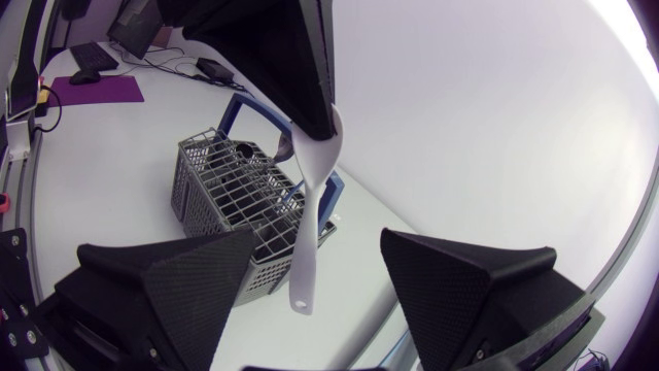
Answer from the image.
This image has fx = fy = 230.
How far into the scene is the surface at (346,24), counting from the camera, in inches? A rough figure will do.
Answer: 30in.
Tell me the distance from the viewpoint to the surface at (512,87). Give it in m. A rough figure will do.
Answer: 0.51m.
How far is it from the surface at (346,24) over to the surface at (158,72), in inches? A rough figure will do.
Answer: 32in.
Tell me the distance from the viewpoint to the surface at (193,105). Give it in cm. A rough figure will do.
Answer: 67cm.
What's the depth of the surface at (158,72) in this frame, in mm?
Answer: 756mm.
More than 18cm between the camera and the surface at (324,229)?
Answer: Yes.
